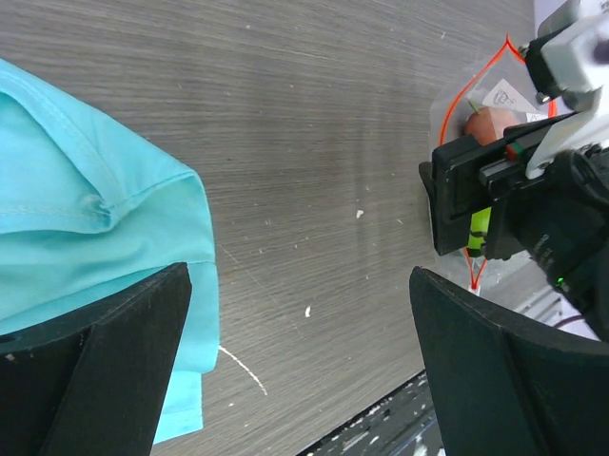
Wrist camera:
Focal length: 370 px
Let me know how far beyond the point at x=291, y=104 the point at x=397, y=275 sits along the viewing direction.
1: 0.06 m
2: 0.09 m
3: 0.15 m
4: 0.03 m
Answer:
2
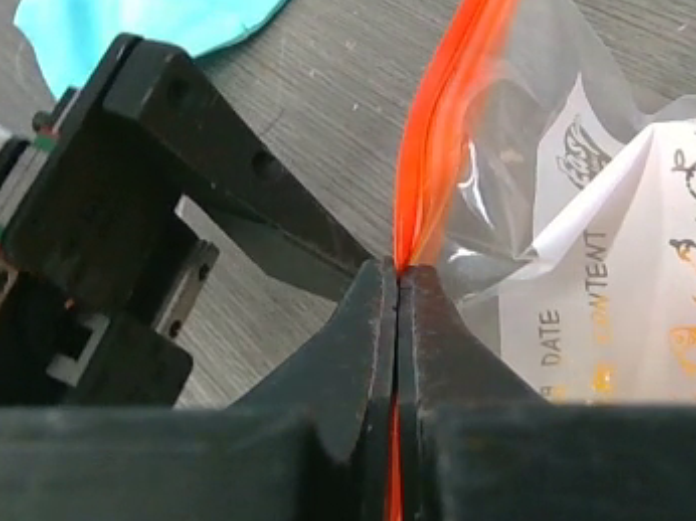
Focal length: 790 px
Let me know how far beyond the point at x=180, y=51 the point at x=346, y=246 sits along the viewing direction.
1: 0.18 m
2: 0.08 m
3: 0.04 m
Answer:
3
